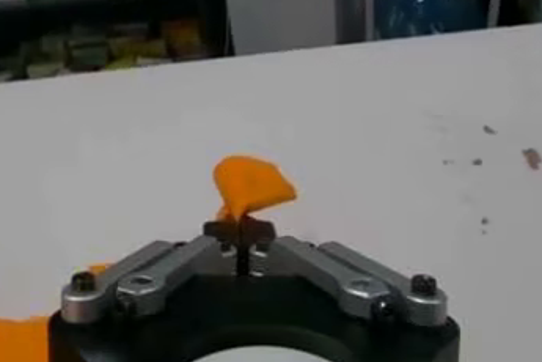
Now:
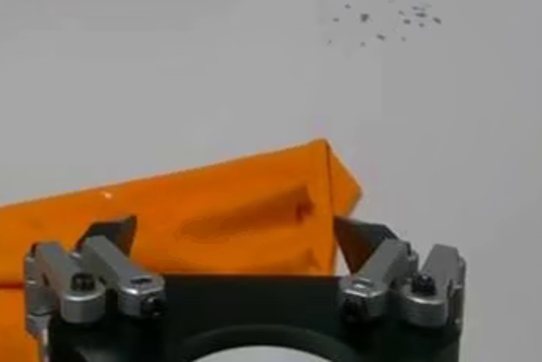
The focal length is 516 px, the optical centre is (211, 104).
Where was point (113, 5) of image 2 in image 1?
[90, 121]
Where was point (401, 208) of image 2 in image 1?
out of view
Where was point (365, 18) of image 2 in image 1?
[537, 161]
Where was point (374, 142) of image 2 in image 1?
out of view
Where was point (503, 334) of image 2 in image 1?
out of view
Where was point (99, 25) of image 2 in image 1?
[63, 167]
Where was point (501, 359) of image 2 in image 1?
out of view
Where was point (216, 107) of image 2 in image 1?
out of view
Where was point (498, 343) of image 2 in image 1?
out of view
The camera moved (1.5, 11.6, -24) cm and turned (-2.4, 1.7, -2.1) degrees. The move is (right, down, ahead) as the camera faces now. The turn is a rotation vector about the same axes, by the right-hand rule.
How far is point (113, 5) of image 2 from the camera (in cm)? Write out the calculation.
Match in image 1: (90, 121)
Lens distortion: small
Corrected for the turn = (90, 121) rotated by (2.4, -1.7, 2.1) degrees = (74, 95)
Parallax in y = 95 − 5 = 90 px
Pixels from centre = 95 − 104 = -9 px
Depth = (focal length × move down − pixels from centre × move ahead) / parallax = (516 × 11.6 − (-9) × (-24)) / 90 = (5985.6 − 216) / 90 = 5769.6 / 90 = 64.1 cm
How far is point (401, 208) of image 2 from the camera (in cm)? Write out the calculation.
Match in image 1: out of view, so can't triangulate
Depth ≈ 33.5 cm
